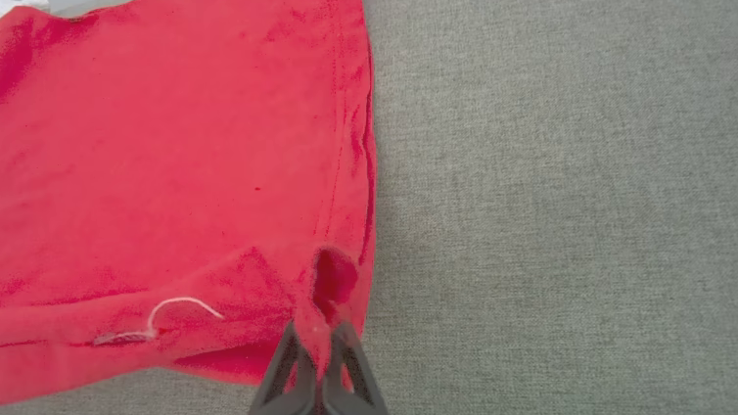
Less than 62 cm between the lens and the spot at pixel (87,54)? yes
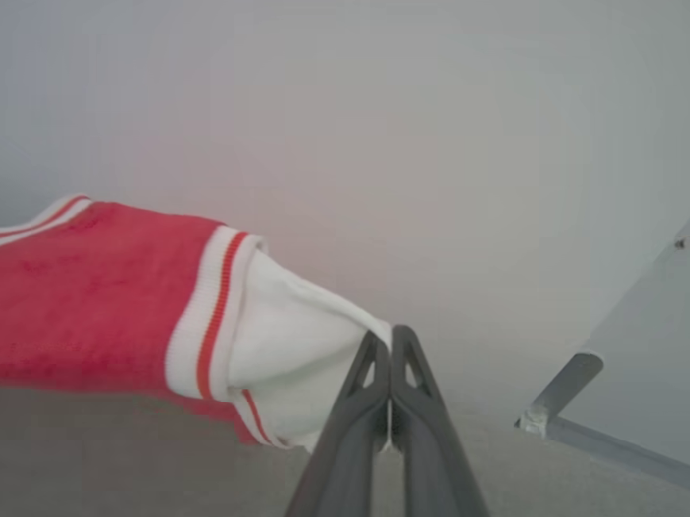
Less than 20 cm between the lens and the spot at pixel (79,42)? no
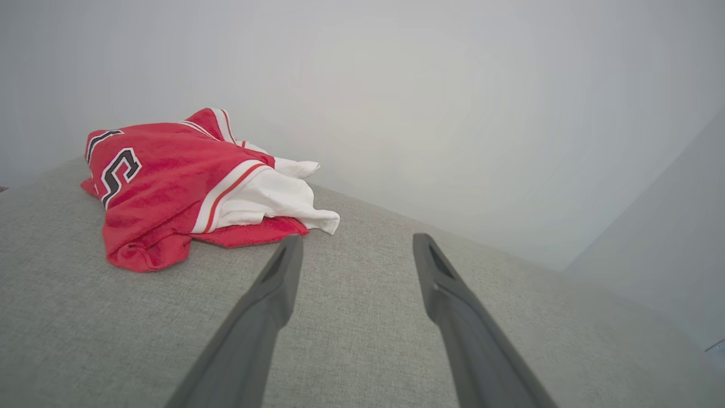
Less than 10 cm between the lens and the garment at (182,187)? no
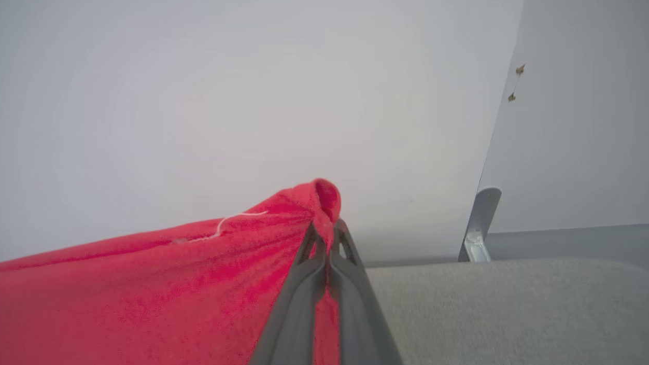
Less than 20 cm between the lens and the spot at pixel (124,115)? no
